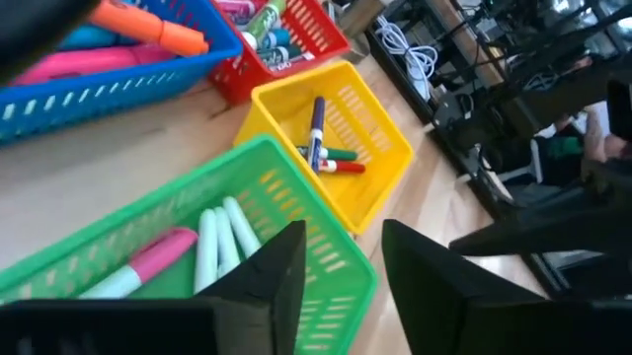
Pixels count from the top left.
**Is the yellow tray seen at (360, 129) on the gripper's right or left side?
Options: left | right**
right

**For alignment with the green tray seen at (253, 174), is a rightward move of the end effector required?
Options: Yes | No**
No

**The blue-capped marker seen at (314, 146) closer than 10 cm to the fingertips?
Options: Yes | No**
No

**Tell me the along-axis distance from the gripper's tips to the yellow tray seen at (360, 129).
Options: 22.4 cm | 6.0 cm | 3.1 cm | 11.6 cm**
22.4 cm

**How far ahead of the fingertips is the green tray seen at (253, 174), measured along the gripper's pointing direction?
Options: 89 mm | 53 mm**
89 mm

